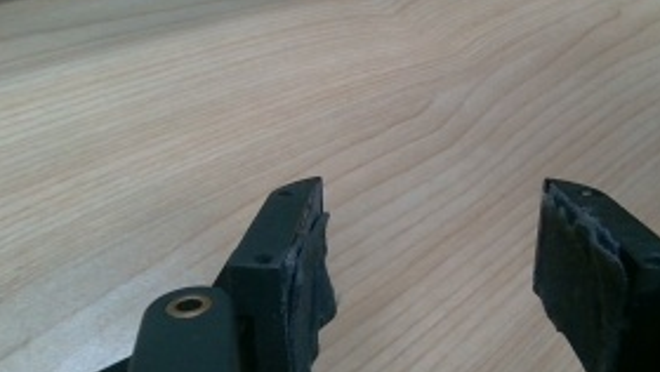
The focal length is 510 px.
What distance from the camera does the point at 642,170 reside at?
0.714 feet

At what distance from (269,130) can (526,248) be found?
0.103 meters

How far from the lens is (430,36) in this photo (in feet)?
0.770

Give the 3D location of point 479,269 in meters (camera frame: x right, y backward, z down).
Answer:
(0.053, -0.174, 0.029)

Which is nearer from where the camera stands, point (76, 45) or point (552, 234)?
point (552, 234)

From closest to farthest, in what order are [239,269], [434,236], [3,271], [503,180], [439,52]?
[239,269], [3,271], [434,236], [503,180], [439,52]

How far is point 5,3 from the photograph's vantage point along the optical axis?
0.195 meters

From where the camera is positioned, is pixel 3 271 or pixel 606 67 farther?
pixel 606 67

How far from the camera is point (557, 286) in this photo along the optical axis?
92mm

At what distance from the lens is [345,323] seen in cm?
15.5

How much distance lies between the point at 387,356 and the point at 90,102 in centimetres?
12.8

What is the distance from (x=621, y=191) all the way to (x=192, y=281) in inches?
6.91

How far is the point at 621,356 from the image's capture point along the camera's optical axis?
7.1 cm

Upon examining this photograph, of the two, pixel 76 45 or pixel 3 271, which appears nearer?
pixel 3 271

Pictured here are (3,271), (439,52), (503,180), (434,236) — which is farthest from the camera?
(439,52)

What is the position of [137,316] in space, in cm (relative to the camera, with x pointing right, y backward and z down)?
(-5.2, -14.5, 3.6)

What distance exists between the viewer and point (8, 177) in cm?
16.0

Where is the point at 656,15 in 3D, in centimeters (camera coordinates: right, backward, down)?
(19.4, -29.0, -10.2)

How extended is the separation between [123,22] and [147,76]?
27 mm

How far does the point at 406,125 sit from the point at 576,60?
0.369ft

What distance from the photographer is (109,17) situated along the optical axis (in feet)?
0.660

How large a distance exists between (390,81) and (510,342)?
114mm

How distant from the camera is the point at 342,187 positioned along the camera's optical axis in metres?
0.181
